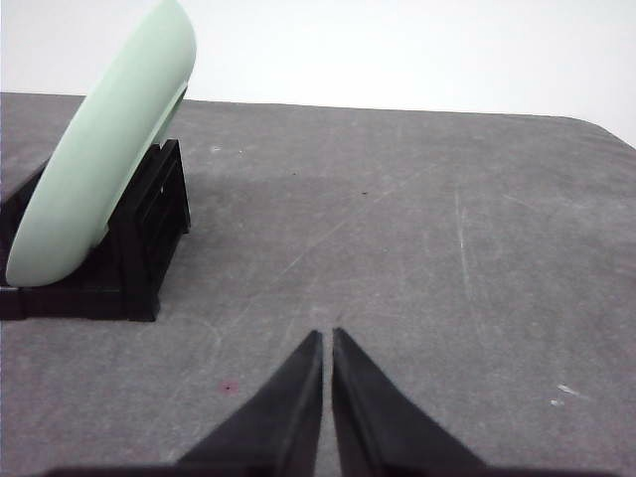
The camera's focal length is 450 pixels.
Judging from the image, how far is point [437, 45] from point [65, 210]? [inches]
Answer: about 22.9 in
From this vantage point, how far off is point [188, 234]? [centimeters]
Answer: about 37.6 cm
